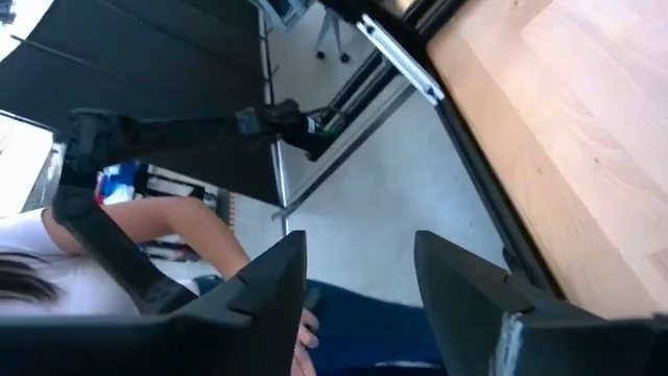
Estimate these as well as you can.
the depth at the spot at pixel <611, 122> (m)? about 0.29m
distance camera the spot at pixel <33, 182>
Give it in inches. about 99in
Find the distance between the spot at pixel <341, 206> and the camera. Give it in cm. about 203cm
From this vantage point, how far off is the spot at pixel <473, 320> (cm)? about 7cm
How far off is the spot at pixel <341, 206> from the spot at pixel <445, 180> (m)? about 0.74m
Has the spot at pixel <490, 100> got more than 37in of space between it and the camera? no
